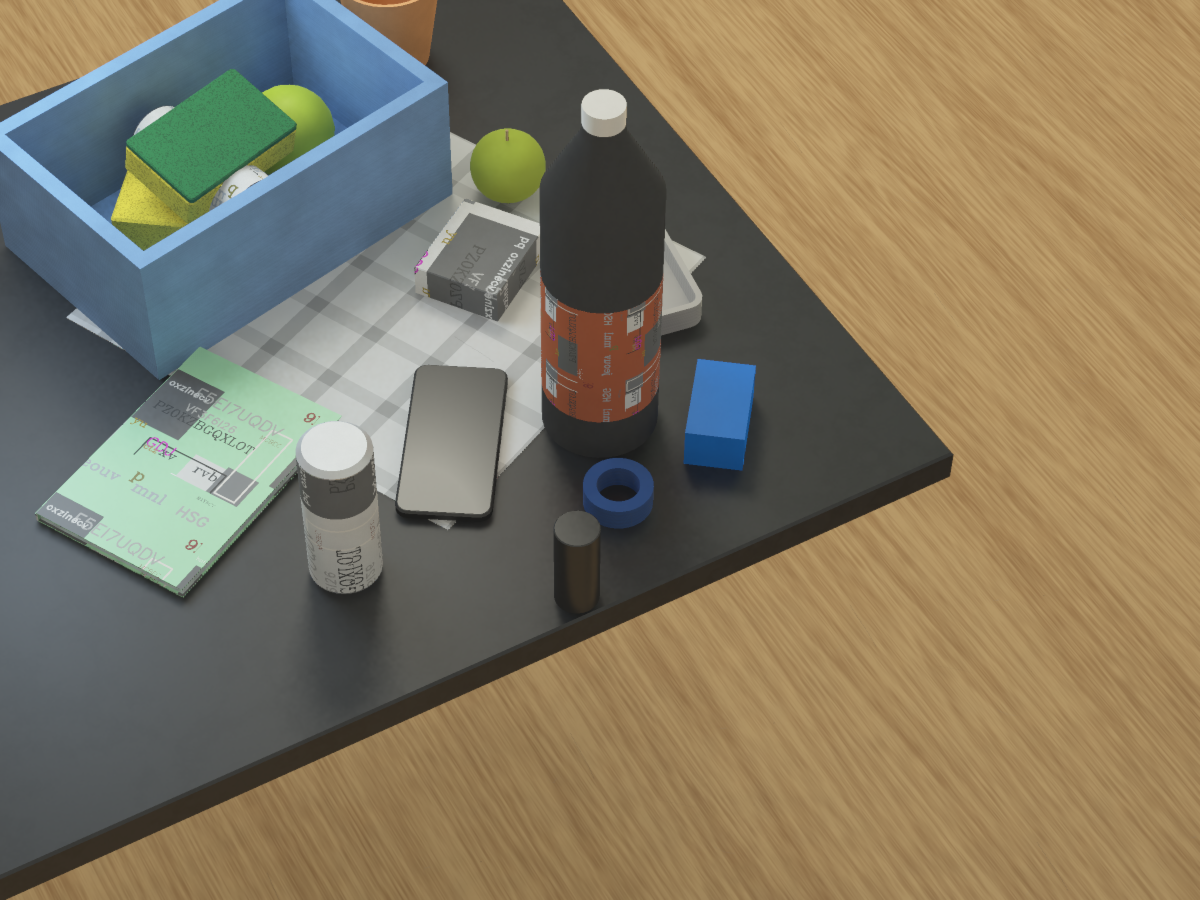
Depth to the block located at (719, 414), please.
6.5 feet or so.

Distance of the book located at (186, 471) from the lens?
Somewhere near 6.4 feet.

Who's closer to the camera, the sponge located at (209, 143) or the spot at pixel (780, 227)?
The sponge located at (209, 143).

What's the range from the camera to the box located at (479, 260)?
Approximately 6.8 feet.

If I drew a straight line from the block located at (719, 414) to the book located at (186, 471), how long would it be?
Estimated: 1.3 feet.

Which sits in front relative to the camera, the spot at pixel (313, 83) or the spot at pixel (58, 854)?
Going with the spot at pixel (58, 854).

Which sits in front relative to the camera, the spot at pixel (779, 669) or the spot at pixel (290, 413)?
Going with the spot at pixel (290, 413).

